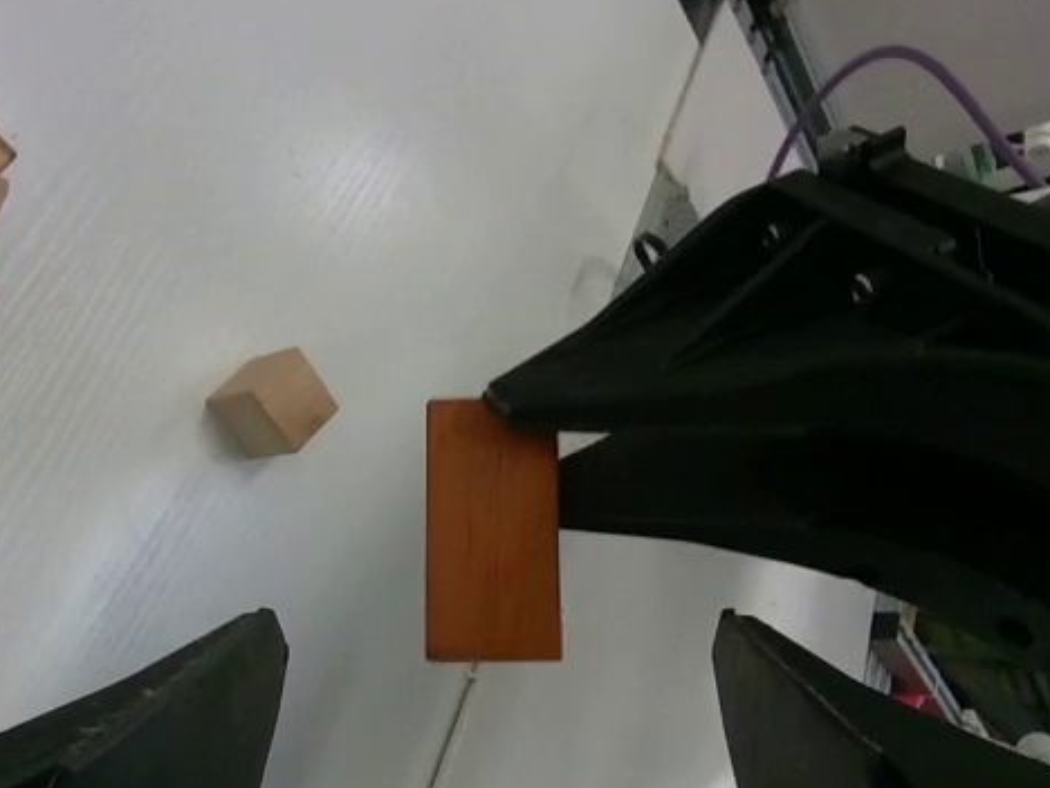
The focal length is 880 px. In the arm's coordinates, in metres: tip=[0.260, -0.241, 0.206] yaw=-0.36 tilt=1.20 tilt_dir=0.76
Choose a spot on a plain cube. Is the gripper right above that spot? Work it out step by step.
Plain cube: at (272, 402)
Spot straight below the gripper: (40, 639)
Error right in the picture ~ 0.064 m
Error up in the picture ~ 0.086 m
Picture right, in the arm's axes = (cos(yaw), sin(yaw)) = (cos(-0.36), sin(-0.36)) = (0.936, -0.352)
Picture up, in the arm's axes = (-sin(yaw), cos(yaw)) = (0.352, 0.936)
Move = error right * picture right + error up * picture up = 0.064 * (0.936, -0.352) + 0.086 * (0.352, 0.936) = (0.090, 0.058) m
Goal = tip + move = (0.260, -0.241) + (0.090, 0.058) = (0.350, -0.183) m
Length of the move = sqrt(0.090**2 + 0.058**2) = 0.107 m
Lined up (within 0.02 m)? 0.107 >= 0.02, so no
